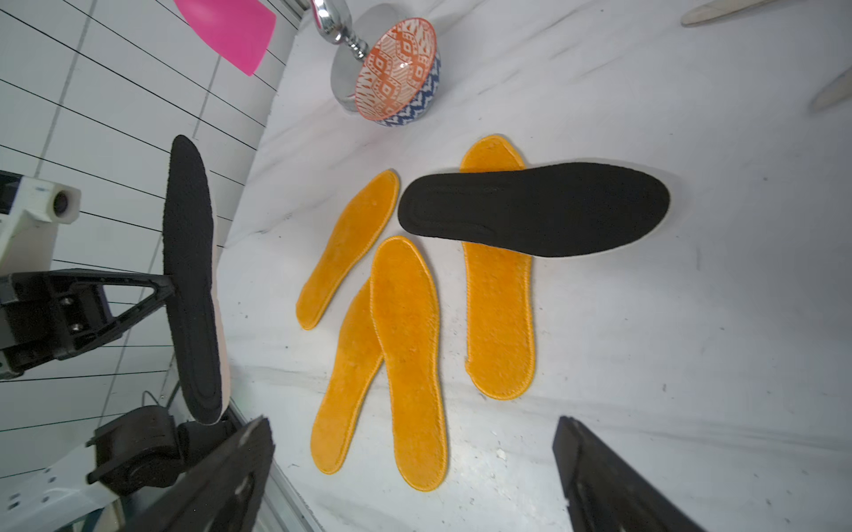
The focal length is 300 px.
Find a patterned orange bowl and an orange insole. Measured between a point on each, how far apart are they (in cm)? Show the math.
Patterned orange bowl: at (400, 71), depth ~ 38.6 cm
Orange insole: at (365, 217), depth ~ 39.7 cm
Gap across the image ~ 18.1 cm
Depth gap = 39.7 - 38.6 = 1.1 cm
Distance = sqrt(gap across the image**2 + depth gap**2) = sqrt(18.1**2 + 1.1**2) = 18.1 cm
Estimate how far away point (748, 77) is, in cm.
20.9
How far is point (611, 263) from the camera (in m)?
0.235
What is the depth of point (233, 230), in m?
0.630
